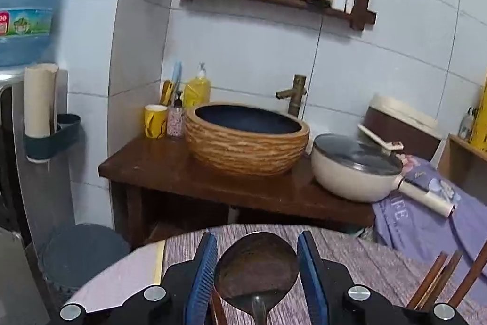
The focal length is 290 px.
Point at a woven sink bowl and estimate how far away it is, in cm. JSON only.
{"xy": [247, 140], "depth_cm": 72.5}
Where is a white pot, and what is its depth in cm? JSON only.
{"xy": [358, 168], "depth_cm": 72.4}
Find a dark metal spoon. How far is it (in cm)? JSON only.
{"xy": [257, 270], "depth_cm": 11.6}
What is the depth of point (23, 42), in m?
0.508
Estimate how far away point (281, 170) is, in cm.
82.2
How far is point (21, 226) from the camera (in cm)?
59.6
